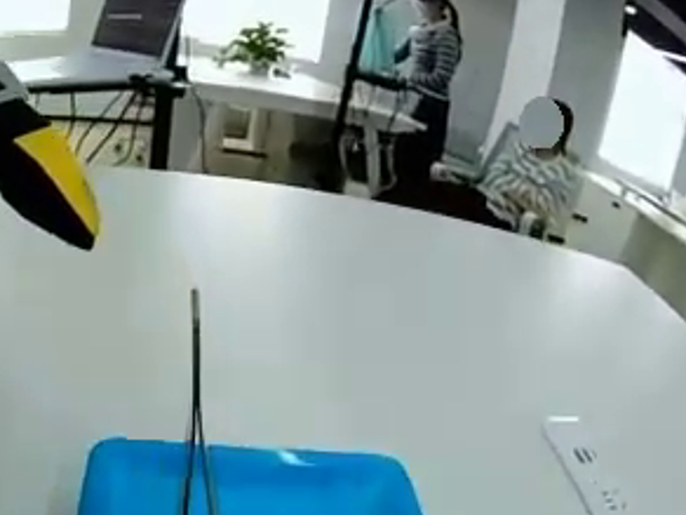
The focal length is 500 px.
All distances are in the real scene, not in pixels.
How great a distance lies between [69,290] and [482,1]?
4572 millimetres

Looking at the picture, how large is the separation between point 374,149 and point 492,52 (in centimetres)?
261.1

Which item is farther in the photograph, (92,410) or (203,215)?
(203,215)

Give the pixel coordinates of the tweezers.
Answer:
(196,400)

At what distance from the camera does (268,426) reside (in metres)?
0.257

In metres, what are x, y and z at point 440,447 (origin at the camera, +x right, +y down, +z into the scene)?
(0.064, 0.111, 0.283)

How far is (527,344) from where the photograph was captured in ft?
1.478

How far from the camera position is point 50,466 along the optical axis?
18.4 centimetres

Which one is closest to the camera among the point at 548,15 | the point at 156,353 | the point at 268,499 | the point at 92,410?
the point at 268,499

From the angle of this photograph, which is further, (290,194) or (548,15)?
(548,15)

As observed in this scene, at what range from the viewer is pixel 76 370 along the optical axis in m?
0.249

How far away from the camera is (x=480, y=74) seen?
4.148 metres

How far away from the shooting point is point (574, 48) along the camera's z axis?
3.582 metres

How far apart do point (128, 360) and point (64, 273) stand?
0.396ft

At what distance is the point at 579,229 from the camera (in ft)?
10.501

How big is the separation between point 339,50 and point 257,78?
5.732 ft

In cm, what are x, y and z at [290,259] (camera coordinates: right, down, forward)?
(-4.9, 0.2, 46.4)

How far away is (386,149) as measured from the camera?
230.6 cm
